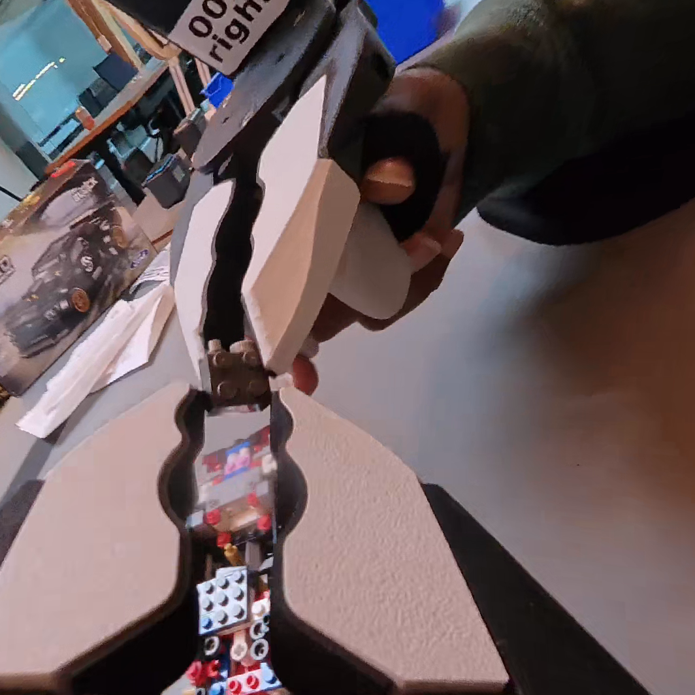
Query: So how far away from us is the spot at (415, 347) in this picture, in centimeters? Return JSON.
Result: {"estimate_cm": 30.5}
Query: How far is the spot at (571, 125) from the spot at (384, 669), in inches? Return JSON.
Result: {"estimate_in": 10.3}
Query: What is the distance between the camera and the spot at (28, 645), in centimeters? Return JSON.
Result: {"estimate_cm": 5.3}
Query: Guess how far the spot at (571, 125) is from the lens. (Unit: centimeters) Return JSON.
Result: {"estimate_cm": 27.2}
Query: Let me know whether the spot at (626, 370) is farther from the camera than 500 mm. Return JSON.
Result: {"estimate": false}
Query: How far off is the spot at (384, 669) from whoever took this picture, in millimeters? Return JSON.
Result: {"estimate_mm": 61}
